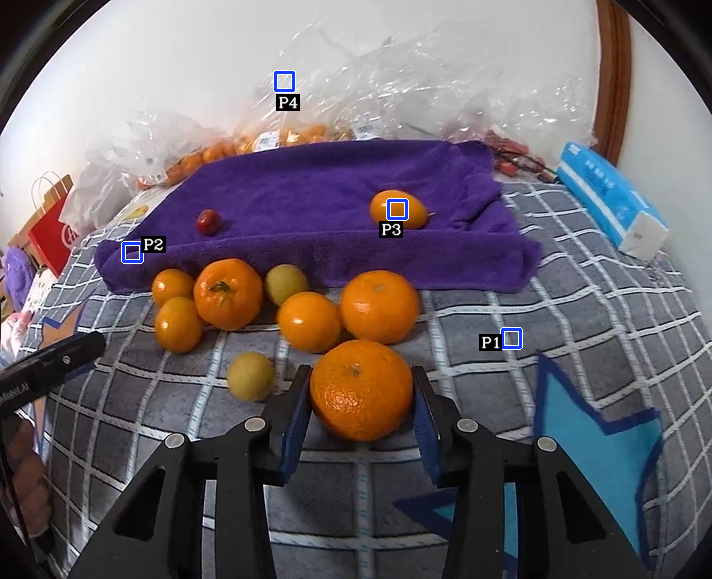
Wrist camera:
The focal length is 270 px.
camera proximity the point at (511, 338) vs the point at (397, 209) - The point at (511, 338).
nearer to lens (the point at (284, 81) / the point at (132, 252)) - The point at (132, 252).
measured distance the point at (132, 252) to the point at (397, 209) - 0.21 metres.
